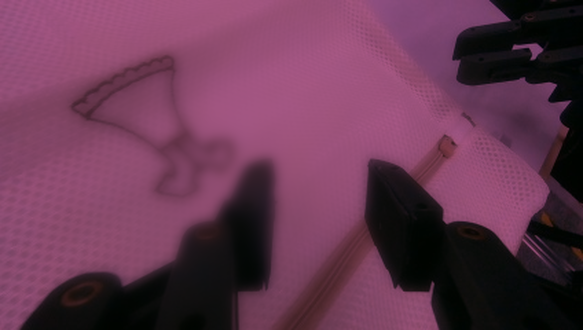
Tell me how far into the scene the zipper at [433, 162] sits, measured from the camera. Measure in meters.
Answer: 0.212
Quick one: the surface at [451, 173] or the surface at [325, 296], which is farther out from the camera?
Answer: surface at [451, 173]
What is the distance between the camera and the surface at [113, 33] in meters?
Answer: 0.171
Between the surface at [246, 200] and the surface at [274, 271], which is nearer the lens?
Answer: surface at [246, 200]
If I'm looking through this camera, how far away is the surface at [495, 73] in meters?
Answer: 0.205
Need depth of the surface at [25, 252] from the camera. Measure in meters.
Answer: 0.119
